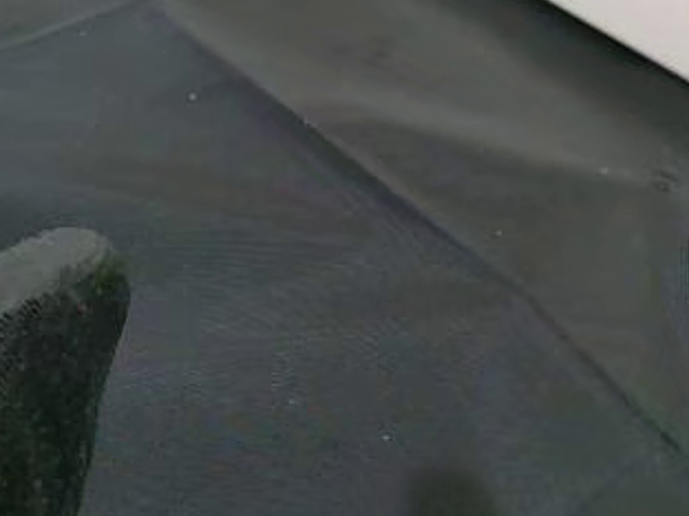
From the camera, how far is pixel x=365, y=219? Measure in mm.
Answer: approx. 260 mm
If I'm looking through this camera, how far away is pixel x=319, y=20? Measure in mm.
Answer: approx. 352 mm
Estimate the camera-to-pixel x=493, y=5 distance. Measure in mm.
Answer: approx. 367 mm
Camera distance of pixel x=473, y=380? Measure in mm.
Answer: approx. 216 mm
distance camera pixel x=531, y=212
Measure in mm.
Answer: approx. 261 mm
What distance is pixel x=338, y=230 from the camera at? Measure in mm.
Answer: approx. 256 mm
